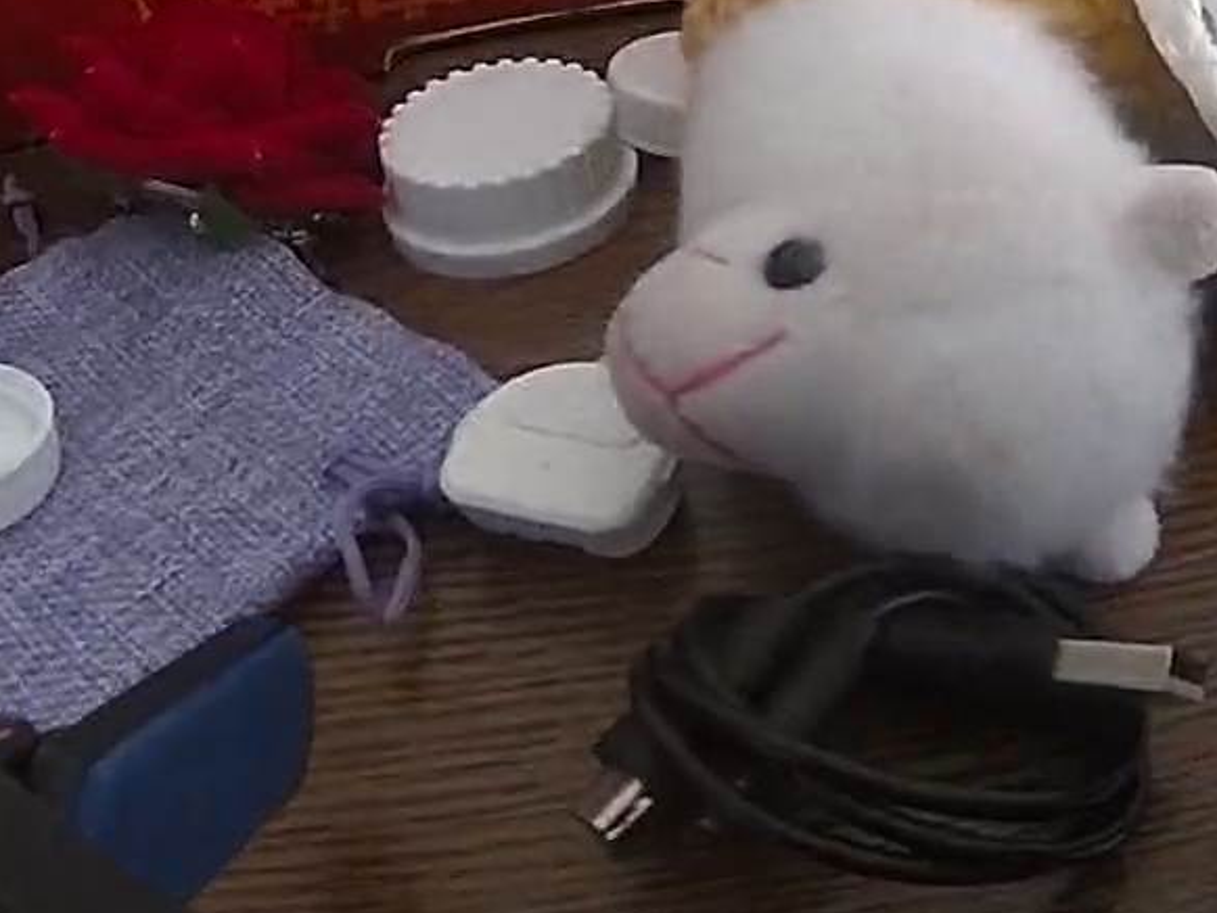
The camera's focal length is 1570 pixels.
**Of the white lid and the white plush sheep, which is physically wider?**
The white plush sheep

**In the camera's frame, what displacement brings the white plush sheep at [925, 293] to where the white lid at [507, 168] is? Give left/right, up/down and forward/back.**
Left: 56 mm / up: 16 mm / forward: 75 mm

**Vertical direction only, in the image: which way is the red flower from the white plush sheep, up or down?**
Up

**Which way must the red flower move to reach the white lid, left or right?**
Right

